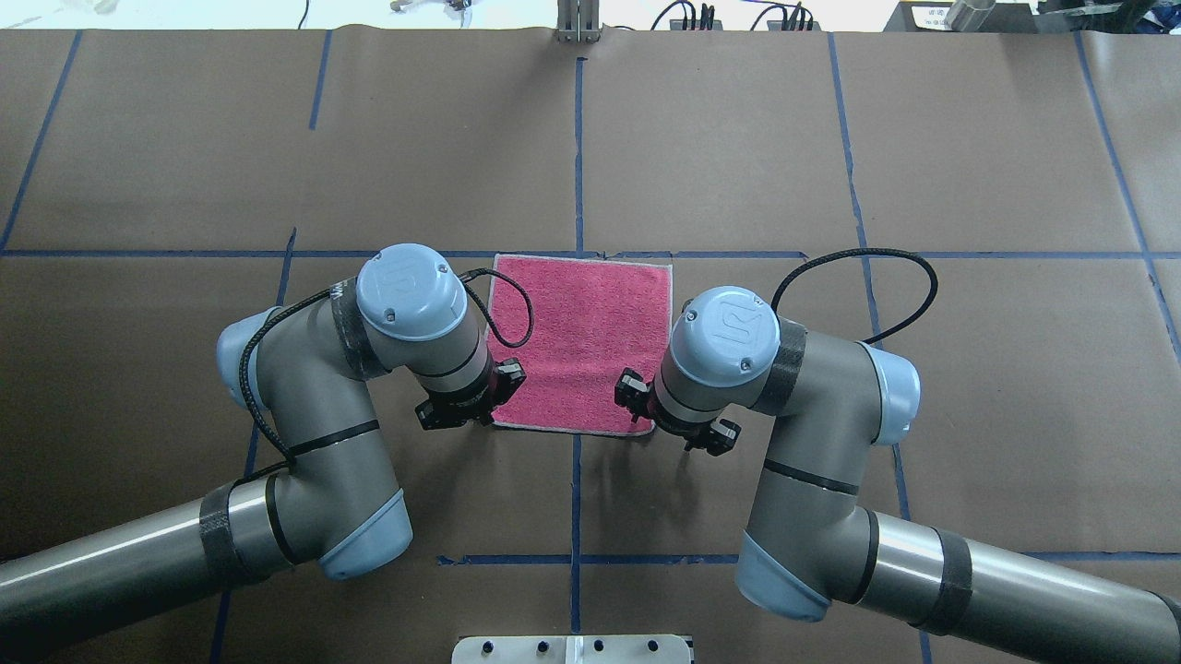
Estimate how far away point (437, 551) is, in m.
0.759
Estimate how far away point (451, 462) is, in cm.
79.4
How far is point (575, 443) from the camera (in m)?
0.800
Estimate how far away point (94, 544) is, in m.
0.473
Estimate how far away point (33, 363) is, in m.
0.828
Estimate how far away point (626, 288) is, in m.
0.877
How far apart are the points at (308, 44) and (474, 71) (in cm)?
27.0
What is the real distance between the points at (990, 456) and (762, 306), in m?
0.507
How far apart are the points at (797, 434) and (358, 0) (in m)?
1.145
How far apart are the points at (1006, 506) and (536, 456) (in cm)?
57.6
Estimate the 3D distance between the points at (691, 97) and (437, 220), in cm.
43.1
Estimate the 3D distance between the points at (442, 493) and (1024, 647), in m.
0.588
